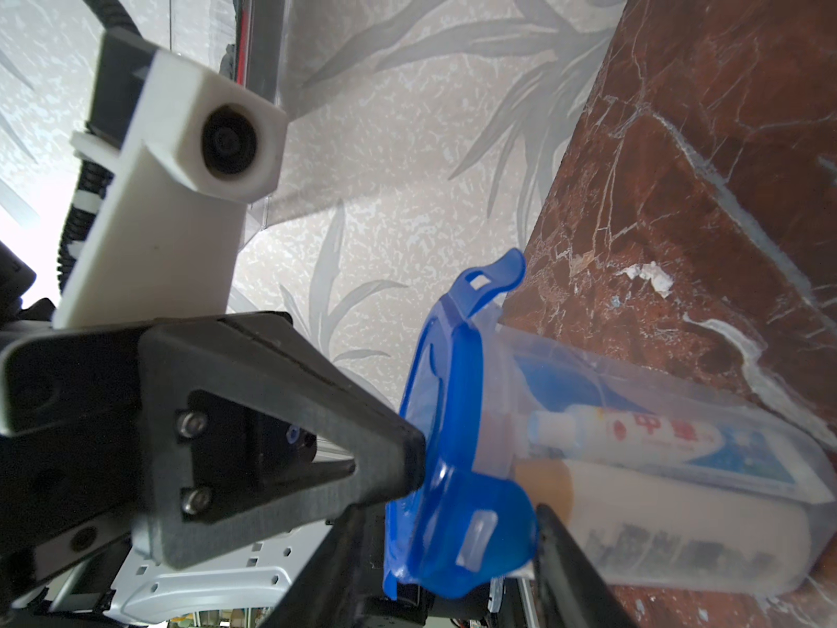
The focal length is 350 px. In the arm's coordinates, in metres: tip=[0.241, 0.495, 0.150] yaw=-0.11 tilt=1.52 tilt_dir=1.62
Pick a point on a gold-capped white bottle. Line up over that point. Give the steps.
Gold-capped white bottle: pixel (659, 522)
Spot straight below the gripper: (614, 548)
Error right in the image ~ 0.010 m
Error up in the image ~ 0.005 m
Image right, in the arm's axes = (cos(yaw), sin(yaw)) = (cos(-0.11), sin(-0.11)) = (0.994, -0.110)
Image up, in the arm's axes = (-sin(yaw), cos(yaw)) = (0.110, 0.994)
Move = error right * image right + error up * image up = 0.010 * (0.994, -0.110) + 0.005 * (0.110, 0.994) = (0.010, 0.004) m
Target = tip + move = (0.241, 0.495) + (0.010, 0.004) = (0.251, 0.499) m
Length of the move = sqrt(0.010**2 + 0.004**2) = 0.011 m
Already lined up (within 0.02 m)? 0.011 < 0.02, so yes
